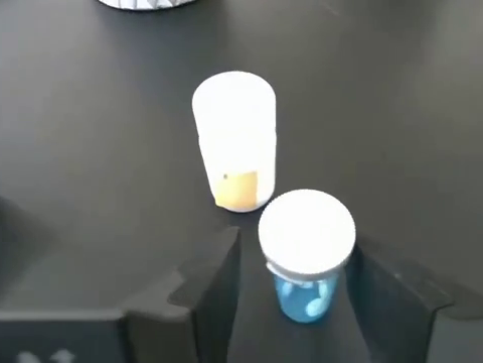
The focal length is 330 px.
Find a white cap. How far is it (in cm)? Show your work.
Position in the image: (307, 227)
Endpoints: (259, 235), (355, 235)
Size in the image = 355 − 259 = 96 px
True size ≈ 2.8 cm
Depth = focal length × true size ÷ size in the image = 330 × 2.8 ÷ 96 = 9.6 cm
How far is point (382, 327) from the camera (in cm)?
7.7
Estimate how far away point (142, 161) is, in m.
0.182
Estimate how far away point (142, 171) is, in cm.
17.9
